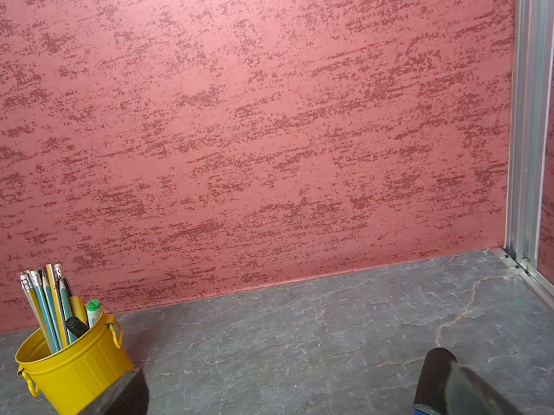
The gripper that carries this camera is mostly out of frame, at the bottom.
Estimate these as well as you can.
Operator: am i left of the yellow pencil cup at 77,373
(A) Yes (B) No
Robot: (B)
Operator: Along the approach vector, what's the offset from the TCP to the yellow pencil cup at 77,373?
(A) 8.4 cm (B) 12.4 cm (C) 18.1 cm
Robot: (C)
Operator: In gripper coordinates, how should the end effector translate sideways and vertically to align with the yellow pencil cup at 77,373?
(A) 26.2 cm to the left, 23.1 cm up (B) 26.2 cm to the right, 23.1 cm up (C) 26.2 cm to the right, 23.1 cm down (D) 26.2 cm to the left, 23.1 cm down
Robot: (D)
